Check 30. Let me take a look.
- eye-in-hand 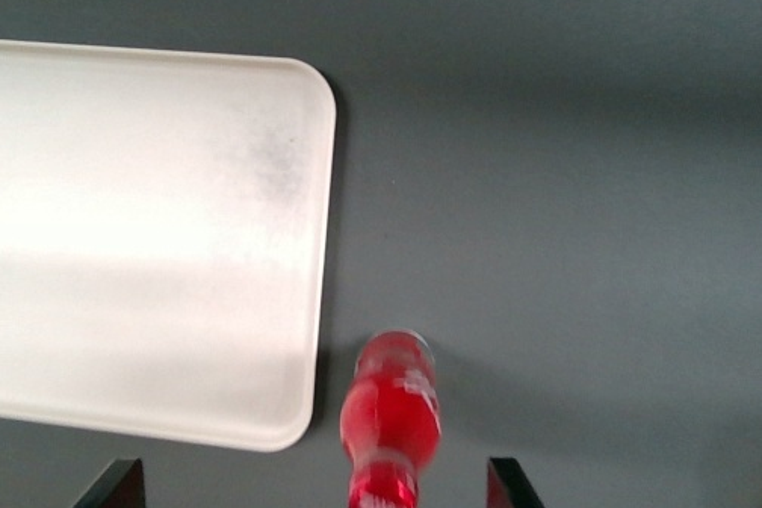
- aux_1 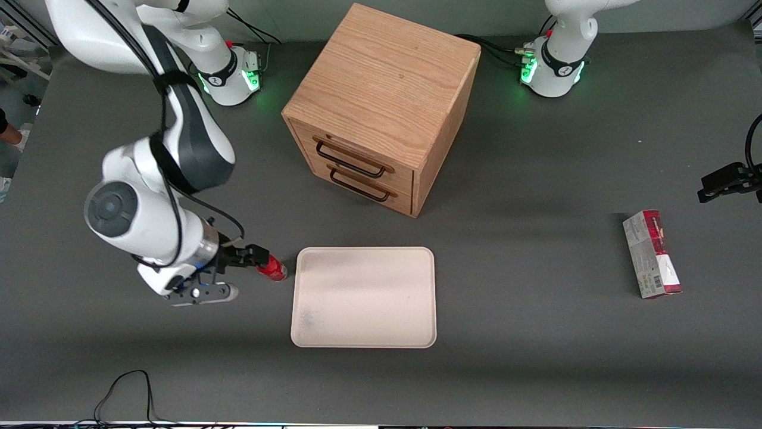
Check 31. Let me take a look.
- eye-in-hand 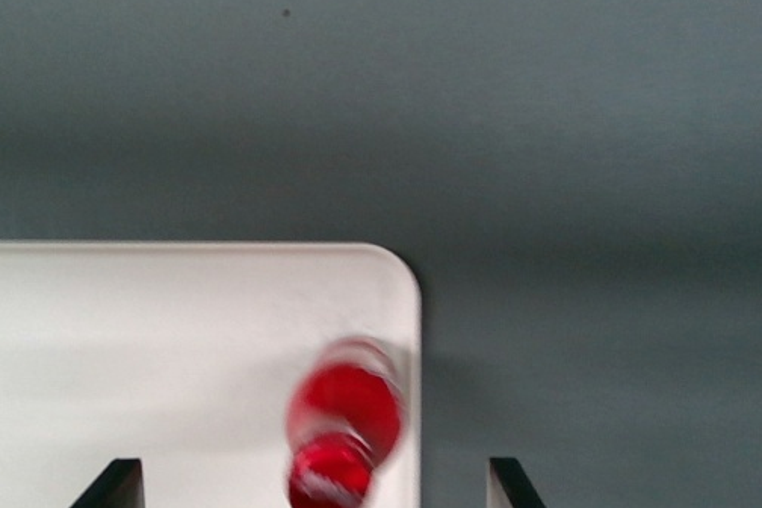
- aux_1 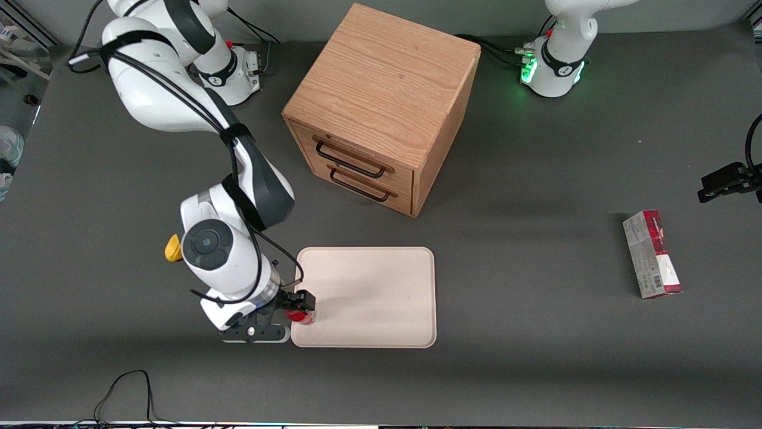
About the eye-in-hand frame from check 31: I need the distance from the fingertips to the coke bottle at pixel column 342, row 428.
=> 51 millimetres
